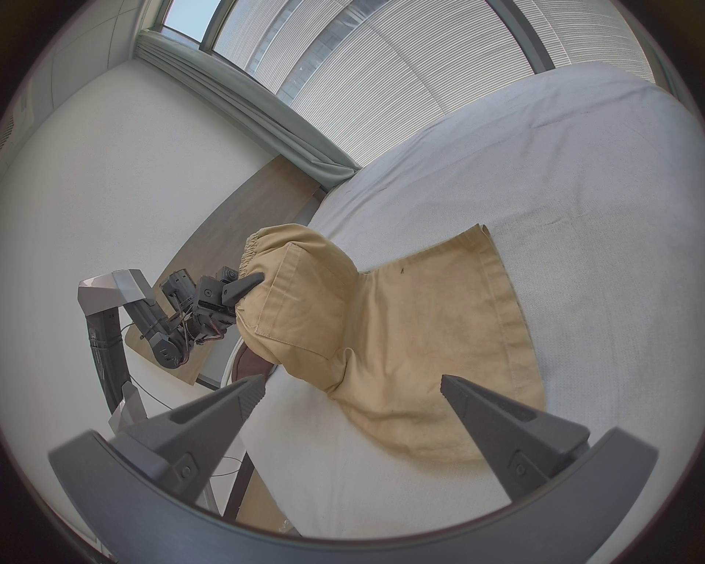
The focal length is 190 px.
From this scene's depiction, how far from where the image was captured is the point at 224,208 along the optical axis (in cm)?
91.3

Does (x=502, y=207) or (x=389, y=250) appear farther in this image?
(x=389, y=250)

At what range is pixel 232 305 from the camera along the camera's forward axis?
0.229m

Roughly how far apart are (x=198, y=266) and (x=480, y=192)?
111.0 centimetres

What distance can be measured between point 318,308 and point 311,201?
1248 millimetres

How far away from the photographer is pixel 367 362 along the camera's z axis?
25.5 cm

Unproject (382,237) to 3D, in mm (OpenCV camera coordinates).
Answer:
(70, -102, 424)

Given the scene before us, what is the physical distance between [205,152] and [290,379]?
1399mm

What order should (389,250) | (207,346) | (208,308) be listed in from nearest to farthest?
1. (208,308)
2. (389,250)
3. (207,346)

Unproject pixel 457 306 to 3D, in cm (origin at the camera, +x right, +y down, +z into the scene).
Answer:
(12.5, 2.8, 20.6)

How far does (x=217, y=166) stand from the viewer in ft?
3.026

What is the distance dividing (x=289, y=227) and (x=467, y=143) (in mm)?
521

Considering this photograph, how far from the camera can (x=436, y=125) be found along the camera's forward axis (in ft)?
2.322

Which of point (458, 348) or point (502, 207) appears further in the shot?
point (502, 207)

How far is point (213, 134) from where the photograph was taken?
35.83 inches

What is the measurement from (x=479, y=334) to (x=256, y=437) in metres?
0.467

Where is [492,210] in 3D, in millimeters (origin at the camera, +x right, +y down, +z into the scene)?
(211, -107, 234)

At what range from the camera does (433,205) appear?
0.352m

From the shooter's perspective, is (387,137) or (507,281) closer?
(507,281)

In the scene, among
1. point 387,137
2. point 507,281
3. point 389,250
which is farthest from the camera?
point 387,137

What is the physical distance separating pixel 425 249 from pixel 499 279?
4.75 inches

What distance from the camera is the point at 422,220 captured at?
1.143 ft

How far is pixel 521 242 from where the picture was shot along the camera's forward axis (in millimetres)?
178
